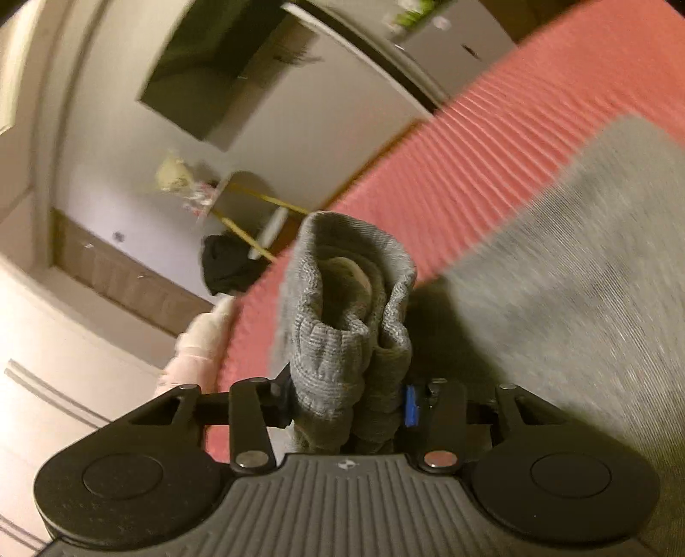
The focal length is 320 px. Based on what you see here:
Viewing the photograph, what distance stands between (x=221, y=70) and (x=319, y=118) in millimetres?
645

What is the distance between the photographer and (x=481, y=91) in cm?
35.7

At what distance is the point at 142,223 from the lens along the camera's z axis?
7.303 feet

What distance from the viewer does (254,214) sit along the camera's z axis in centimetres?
214.3

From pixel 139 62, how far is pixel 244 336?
192.9cm

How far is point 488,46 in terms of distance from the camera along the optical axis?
90.5 centimetres

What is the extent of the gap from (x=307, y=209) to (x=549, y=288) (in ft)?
6.892

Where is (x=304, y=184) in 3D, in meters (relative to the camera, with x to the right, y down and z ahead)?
(-0.299, -0.698, 2.005)

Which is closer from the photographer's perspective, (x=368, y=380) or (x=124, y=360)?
(x=368, y=380)

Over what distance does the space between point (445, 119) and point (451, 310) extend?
342 millimetres

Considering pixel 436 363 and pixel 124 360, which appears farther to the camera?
pixel 124 360

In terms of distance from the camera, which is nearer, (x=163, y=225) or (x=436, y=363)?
(x=436, y=363)

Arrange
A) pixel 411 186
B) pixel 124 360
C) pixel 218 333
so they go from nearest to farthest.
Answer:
1. pixel 411 186
2. pixel 218 333
3. pixel 124 360

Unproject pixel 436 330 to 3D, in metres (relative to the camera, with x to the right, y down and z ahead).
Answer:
(0.053, 0.023, 0.190)

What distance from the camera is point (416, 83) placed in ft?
4.051

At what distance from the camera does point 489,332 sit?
0.163 m

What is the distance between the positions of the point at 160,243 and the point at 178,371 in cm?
227.0

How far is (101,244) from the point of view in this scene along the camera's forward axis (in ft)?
7.769

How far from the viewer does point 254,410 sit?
0.079m

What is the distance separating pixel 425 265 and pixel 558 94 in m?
0.243

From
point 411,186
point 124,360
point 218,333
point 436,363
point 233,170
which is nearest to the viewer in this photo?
point 436,363

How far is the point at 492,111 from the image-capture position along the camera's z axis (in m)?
0.319

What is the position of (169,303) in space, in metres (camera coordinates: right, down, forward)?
(-1.847, 0.123, 2.926)
